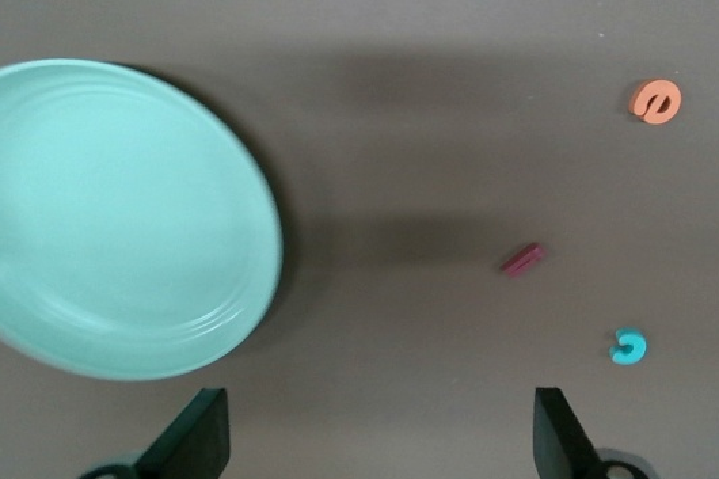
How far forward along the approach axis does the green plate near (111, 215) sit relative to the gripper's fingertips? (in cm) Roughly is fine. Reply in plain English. The approach depth from the fingertips to the green plate near (111, 215) is about 15 cm.
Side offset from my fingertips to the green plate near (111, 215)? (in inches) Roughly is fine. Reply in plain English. To be in line with the green plate near (111, 215), the fingertips should slide 7 in left.
